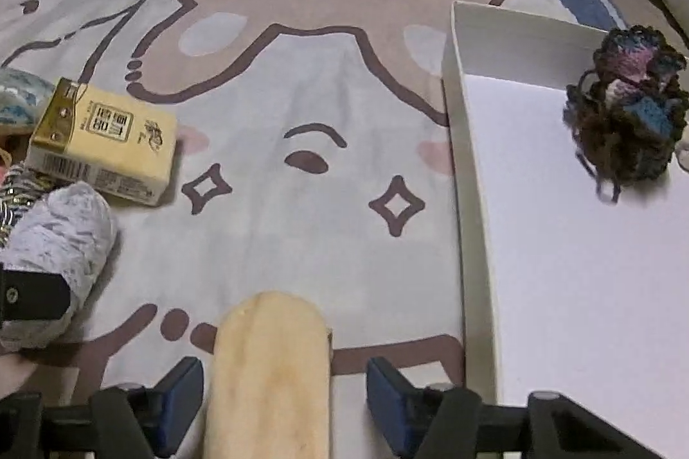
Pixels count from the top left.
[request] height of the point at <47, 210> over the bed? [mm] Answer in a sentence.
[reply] Its height is 37 millimetres.
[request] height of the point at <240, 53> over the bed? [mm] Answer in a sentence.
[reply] It's 0 millimetres up.
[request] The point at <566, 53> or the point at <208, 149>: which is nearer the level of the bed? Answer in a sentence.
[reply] It's the point at <208, 149>.
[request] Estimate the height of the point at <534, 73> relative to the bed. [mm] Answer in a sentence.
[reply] It's 20 millimetres up.
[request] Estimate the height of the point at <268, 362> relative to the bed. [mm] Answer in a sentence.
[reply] Its height is 40 millimetres.
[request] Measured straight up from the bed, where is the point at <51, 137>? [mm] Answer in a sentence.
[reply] Its height is 46 millimetres.
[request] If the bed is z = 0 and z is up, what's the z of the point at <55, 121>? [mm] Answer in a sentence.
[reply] It's 47 millimetres up.
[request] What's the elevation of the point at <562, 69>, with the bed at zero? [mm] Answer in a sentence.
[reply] It's 27 millimetres up.
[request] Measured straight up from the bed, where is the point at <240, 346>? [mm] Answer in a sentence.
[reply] It's 38 millimetres up.
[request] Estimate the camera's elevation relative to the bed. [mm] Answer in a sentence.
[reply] The camera is at 183 millimetres.
